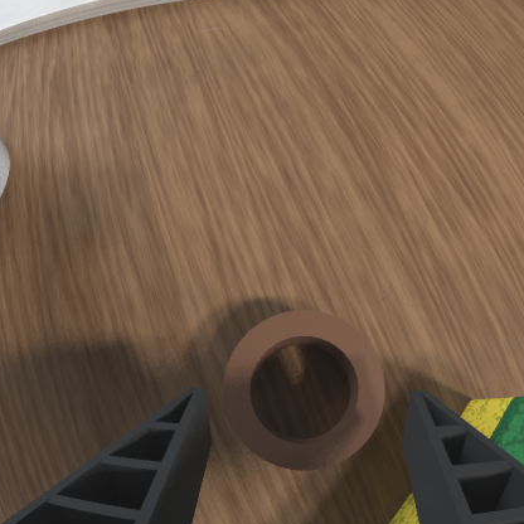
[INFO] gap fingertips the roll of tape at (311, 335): 0.030 m
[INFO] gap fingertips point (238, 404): 0.027 m
